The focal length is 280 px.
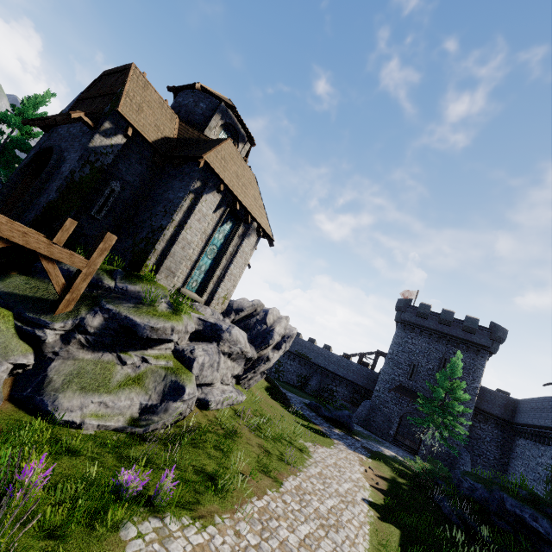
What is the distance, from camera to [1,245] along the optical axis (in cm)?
669

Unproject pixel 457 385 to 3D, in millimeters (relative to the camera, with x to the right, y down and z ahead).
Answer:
(16620, 10067, 25266)

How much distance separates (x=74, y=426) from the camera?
23.6ft

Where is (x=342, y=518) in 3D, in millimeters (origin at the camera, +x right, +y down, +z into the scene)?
(2271, 8247, 9375)

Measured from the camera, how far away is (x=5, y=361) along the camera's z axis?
6688 mm

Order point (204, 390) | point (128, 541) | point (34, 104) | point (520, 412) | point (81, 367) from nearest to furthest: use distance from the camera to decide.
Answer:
point (128, 541) < point (81, 367) < point (204, 390) < point (34, 104) < point (520, 412)

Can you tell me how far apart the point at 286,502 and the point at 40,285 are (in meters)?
10.2

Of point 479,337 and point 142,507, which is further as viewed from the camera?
point 479,337

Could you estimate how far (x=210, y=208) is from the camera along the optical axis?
13219mm

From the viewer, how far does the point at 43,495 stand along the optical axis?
4.61 m

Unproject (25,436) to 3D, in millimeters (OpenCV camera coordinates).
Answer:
(-5145, 3303, 5668)

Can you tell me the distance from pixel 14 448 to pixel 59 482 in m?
1.16

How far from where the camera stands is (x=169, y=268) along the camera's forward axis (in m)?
12.3

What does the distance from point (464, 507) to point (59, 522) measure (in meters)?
19.1

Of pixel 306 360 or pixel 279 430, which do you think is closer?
pixel 279 430

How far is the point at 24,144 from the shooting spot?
19.7 meters

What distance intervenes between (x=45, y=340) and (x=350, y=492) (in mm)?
12929

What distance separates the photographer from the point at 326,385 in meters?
40.8

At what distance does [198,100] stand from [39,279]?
45.0 feet

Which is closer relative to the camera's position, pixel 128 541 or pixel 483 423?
pixel 128 541

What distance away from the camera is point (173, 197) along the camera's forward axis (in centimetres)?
1256

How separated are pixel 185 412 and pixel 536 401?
3229 centimetres

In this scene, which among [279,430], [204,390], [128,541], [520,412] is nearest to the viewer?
[128,541]
